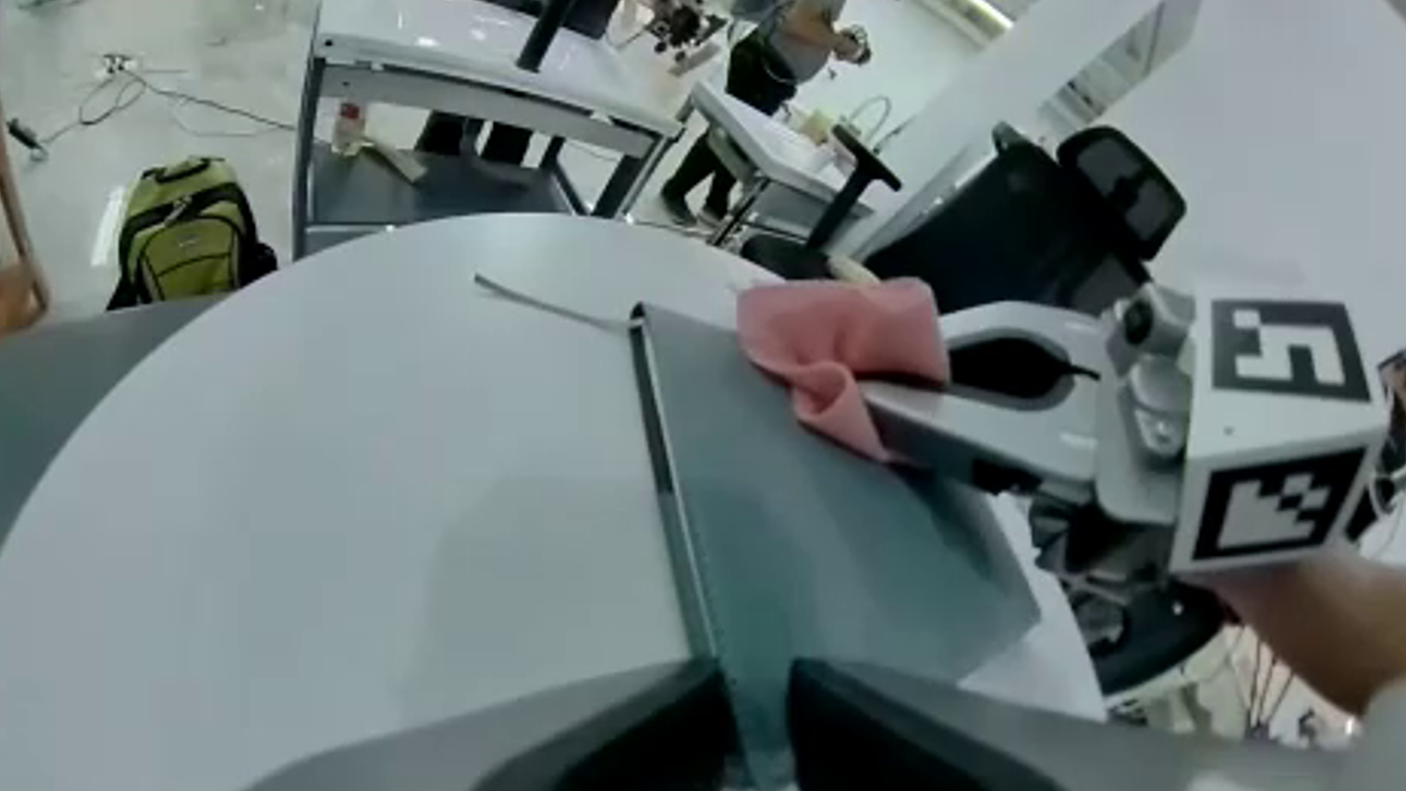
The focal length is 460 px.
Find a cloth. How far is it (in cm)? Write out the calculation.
Position in the image: (835, 357)
Endpoints: (762, 369), (947, 369)
Size in pixels = 947 - 762 = 185 px
True size ≈ 7.6 cm
Depth = focal length * true size / size in pixels = 460 * 7.6 / 185 = 18.9 cm
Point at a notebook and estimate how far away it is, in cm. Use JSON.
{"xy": [829, 524], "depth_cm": 15.2}
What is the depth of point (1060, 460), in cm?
14.2
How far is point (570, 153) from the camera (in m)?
2.02
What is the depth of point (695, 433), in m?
0.14
